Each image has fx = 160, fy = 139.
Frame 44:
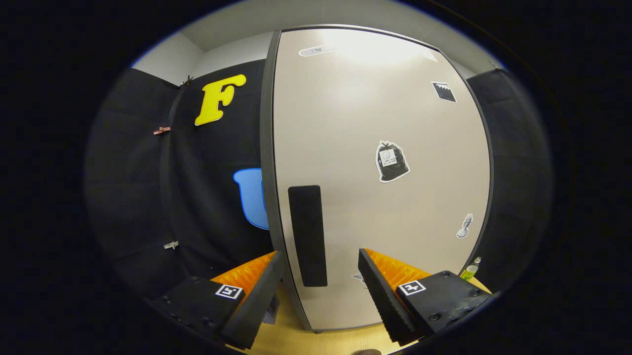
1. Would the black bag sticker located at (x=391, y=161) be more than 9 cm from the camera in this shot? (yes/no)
Yes
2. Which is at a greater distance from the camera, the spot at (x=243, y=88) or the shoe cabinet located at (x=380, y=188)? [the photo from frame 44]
The spot at (x=243, y=88)
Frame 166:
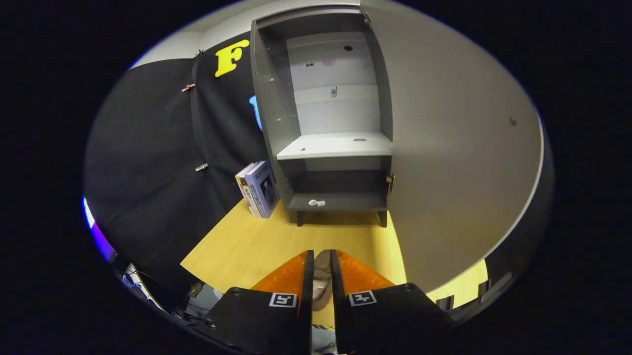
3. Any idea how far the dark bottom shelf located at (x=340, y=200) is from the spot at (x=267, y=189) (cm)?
34 cm
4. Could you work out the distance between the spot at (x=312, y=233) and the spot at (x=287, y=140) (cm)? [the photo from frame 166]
40 cm
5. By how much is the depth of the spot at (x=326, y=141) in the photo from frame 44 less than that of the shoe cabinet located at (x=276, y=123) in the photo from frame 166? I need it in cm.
26 cm
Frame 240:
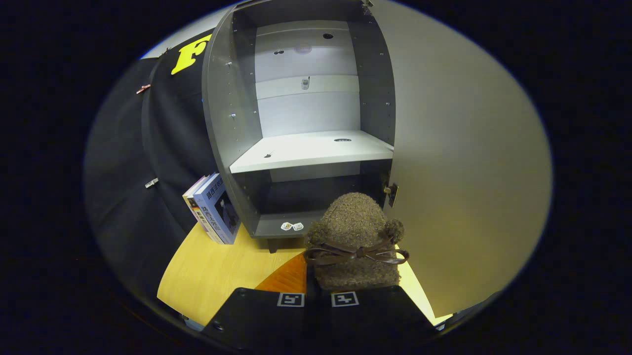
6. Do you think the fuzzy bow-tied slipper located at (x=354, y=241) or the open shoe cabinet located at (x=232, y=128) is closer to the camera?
The fuzzy bow-tied slipper
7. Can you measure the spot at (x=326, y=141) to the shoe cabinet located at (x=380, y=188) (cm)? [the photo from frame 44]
9 cm
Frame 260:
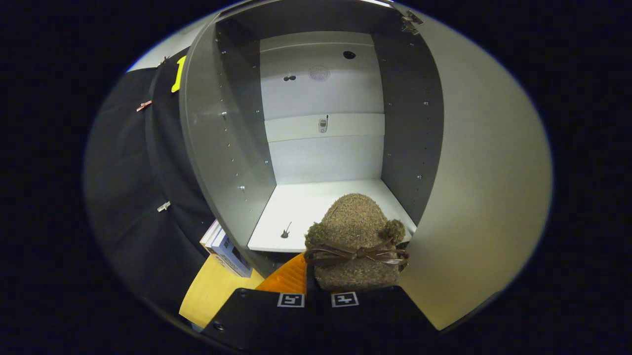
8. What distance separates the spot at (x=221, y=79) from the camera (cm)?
18 cm
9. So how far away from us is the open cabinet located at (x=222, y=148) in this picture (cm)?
22 cm
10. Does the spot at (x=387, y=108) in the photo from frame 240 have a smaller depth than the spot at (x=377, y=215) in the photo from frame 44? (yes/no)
No
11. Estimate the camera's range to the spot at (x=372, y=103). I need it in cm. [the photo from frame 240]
37 cm
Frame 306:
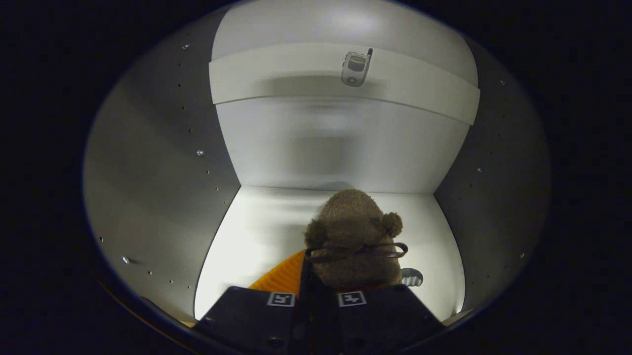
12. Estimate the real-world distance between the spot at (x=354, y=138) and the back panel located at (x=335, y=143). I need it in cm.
2 cm
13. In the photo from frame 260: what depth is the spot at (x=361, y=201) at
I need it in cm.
15 cm
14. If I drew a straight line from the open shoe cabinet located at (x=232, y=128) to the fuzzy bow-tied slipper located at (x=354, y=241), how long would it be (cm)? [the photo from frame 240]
32 cm
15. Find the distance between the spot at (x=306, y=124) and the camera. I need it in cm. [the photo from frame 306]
15 cm
